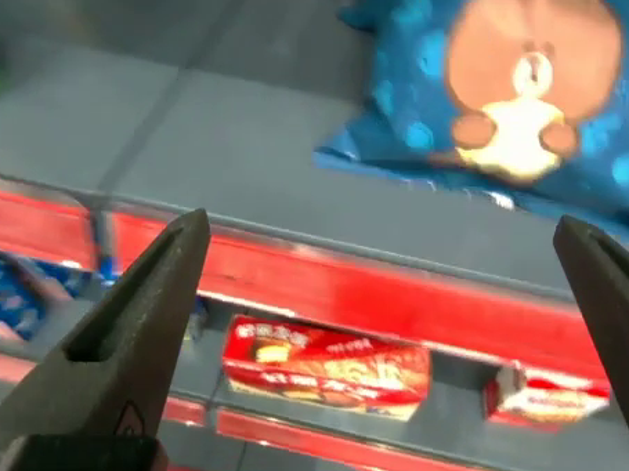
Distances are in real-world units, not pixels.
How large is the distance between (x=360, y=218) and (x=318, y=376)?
316mm

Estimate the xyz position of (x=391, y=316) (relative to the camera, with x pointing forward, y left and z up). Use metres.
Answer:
(0.258, -0.045, -0.047)

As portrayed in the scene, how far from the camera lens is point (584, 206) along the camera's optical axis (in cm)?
25.4

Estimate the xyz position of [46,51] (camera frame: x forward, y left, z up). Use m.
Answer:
(0.345, 0.192, 0.133)

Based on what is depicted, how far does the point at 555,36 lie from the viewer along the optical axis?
8.05 inches

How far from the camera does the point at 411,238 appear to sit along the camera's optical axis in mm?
255

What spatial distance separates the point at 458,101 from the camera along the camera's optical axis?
0.226 meters

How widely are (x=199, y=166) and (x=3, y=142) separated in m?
0.119

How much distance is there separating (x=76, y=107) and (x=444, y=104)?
9.37 inches

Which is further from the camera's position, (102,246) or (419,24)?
(102,246)

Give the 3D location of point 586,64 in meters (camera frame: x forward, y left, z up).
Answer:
(0.207, -0.132, 0.083)

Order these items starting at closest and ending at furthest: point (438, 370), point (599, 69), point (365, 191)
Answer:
point (599, 69) < point (365, 191) < point (438, 370)

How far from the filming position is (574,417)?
0.547 metres

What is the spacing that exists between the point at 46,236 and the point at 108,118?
85mm

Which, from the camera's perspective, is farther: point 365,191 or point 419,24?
point 365,191

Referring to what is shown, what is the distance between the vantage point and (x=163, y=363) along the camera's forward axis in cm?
9.5

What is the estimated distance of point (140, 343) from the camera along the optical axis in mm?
84

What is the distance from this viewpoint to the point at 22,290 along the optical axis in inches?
24.42

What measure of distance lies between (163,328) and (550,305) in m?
0.212

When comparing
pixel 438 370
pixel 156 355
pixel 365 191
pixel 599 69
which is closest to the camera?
pixel 156 355

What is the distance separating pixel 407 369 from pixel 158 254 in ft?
1.550

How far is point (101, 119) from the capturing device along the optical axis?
30.6 cm

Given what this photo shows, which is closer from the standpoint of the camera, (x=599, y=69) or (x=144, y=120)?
(x=599, y=69)
